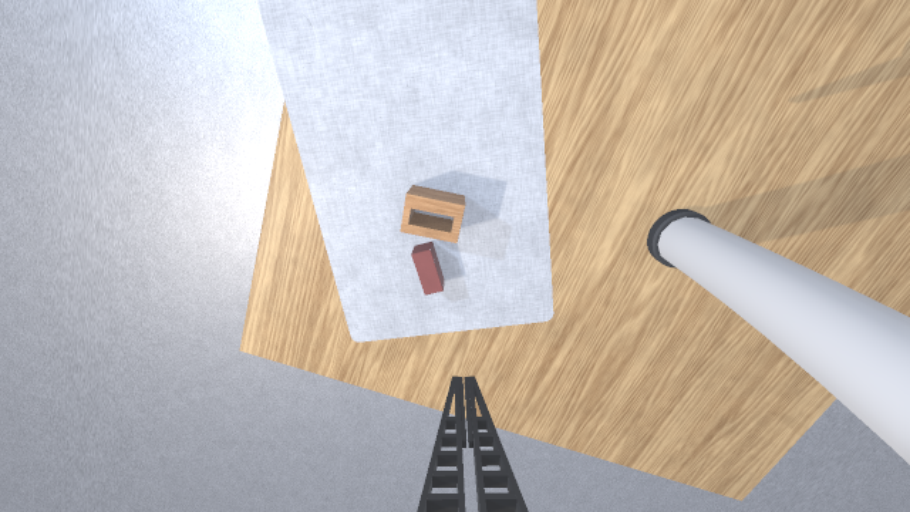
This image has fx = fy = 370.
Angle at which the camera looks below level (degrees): 69
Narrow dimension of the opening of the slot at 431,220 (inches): 1
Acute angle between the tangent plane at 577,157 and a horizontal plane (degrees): 0
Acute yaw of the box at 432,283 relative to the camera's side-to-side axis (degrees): 75
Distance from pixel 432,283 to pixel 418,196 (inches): 6
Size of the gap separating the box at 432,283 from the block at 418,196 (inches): 1
